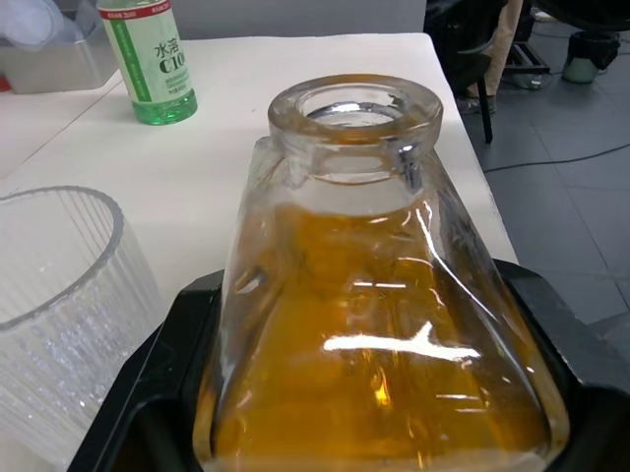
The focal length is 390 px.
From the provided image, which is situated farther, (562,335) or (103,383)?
(103,383)

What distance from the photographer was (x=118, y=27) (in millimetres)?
323

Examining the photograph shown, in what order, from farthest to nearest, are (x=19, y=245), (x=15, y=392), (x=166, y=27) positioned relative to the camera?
1. (x=166, y=27)
2. (x=19, y=245)
3. (x=15, y=392)

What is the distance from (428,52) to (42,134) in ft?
1.476

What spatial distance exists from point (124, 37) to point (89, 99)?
145 millimetres

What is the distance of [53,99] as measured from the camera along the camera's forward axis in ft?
1.446

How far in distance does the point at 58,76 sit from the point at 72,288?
18.08 inches

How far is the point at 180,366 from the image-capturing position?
0.060 metres

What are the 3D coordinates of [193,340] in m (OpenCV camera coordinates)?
(-0.020, 0.017, 0.063)

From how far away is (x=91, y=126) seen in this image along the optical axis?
0.385 m

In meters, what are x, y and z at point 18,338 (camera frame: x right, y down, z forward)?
(-0.073, 0.026, 0.095)

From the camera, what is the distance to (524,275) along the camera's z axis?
0.235 feet

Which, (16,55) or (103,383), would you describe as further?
(16,55)

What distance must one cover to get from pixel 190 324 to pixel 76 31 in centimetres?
51.6

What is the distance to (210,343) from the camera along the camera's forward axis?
6.4 cm

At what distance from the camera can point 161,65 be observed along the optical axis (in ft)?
1.138

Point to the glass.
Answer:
(58, 294)

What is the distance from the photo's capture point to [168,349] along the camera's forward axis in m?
0.062
